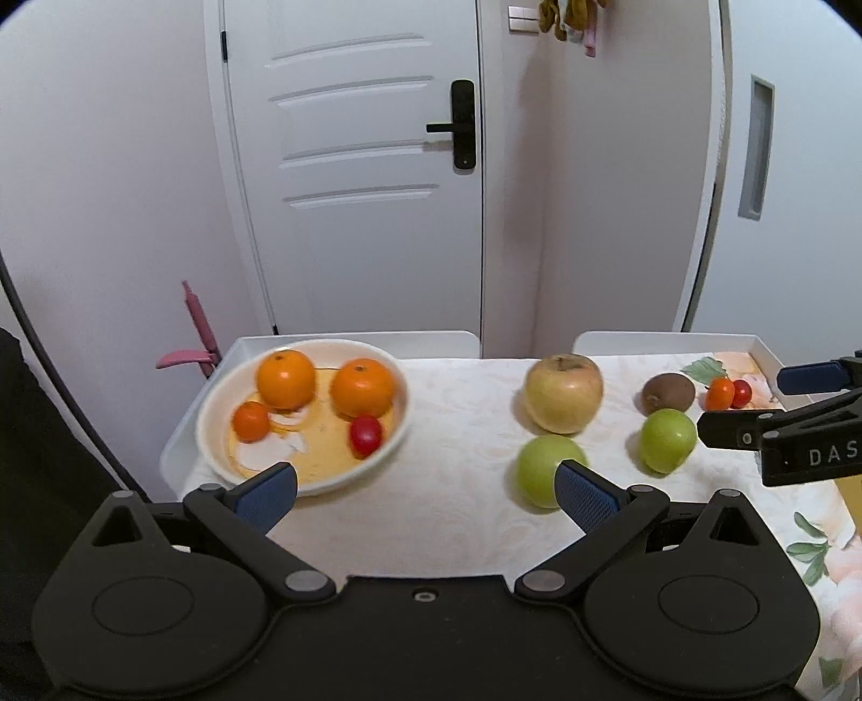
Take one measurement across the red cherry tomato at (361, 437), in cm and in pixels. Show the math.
Real size: about 2.9 cm
Edge pixels: (349, 441), (383, 433)
Size in pixels = sqrt((383 - 349)^2 + (441 - 433)^2) = 35 px
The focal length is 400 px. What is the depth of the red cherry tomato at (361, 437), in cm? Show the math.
Depth = focal length * real size / size in pixels = 400 * 2.9 / 35 = 33.1 cm
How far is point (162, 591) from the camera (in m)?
0.05
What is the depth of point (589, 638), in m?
0.05
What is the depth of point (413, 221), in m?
1.20
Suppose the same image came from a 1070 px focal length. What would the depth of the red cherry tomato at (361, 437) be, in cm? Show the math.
Depth = focal length * real size / size in pixels = 1070 * 2.9 / 35 = 88.7 cm
